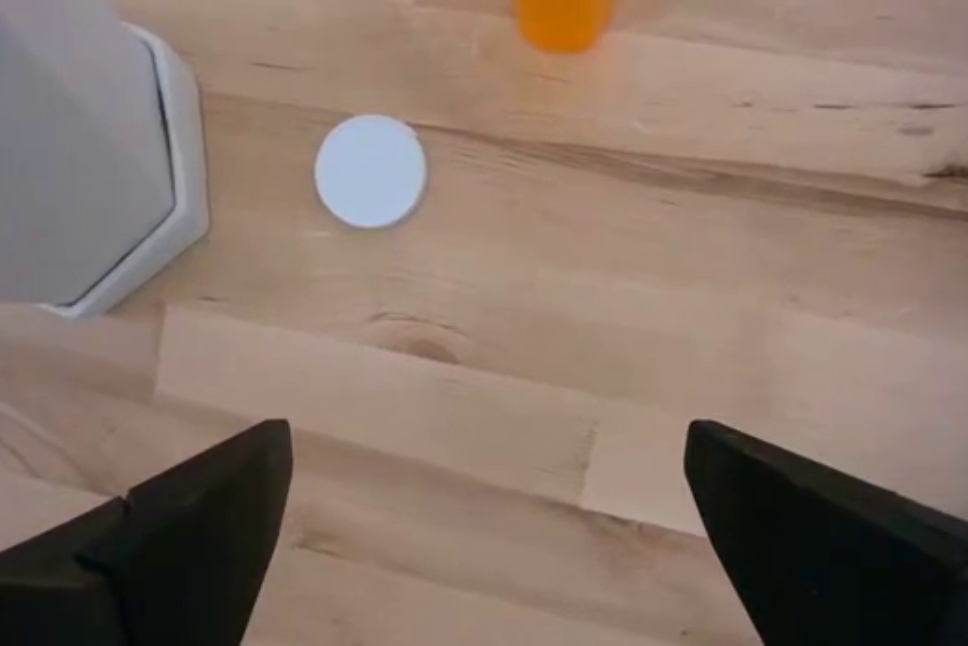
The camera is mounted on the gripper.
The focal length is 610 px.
<question>which way from the jaws is the round white cap located at <371, 164> in the image, right or left?</question>
<answer>Left</answer>
<question>Looking at this image, is the round white cap located at <371, 164> placed to the right or the left of the orange bottle?</question>
<answer>Left</answer>
<question>Relative to the photo, should the round white cap located at <371, 164> be pushed down or up so it arrives at the orange bottle?</question>
<answer>Up</answer>
